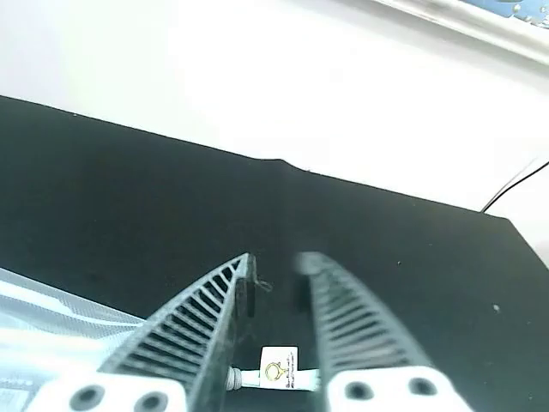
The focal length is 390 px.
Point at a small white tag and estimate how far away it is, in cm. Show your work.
Position in the image: (279, 360)
Endpoints: (260, 366), (296, 368)
Size in pixels = √((296 - 260)² + (368 - 366)²) = 36 px
Real size ≈ 2.6 cm
Distance from the camera = focal length · real size / size in pixels = 390 · 2.6 / 36 = 28.2 cm
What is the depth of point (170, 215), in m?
0.401
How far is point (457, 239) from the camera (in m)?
0.533
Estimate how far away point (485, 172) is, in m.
0.632
